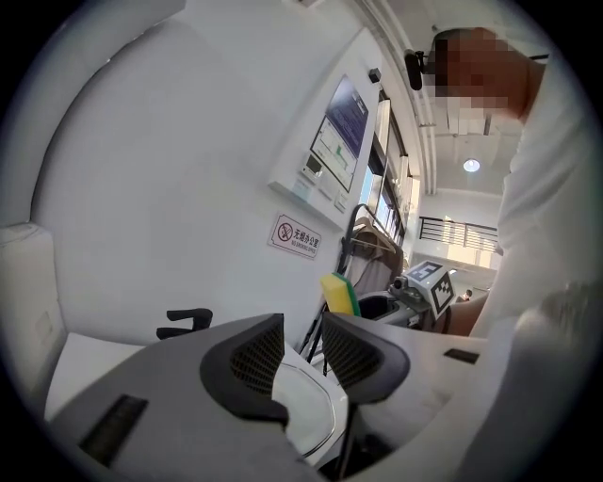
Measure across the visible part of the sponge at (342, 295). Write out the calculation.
True size: about 4.0 cm
Endpoints: (326, 301), (354, 291)
Size in pixels = sqrt((354 - 326)^2 + (301 - 291)^2) = 30 px
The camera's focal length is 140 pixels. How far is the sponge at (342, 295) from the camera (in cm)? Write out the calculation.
Distance from the camera = focal length * true size / size in pixels = 140 * 4.0 / 30 = 18.7 cm
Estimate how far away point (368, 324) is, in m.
0.067
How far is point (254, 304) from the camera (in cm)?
47.1
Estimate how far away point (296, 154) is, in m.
0.430
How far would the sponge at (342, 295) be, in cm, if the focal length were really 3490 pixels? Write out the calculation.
Distance from the camera = focal length * true size / size in pixels = 3490 * 4.0 / 30 = 465.3 cm
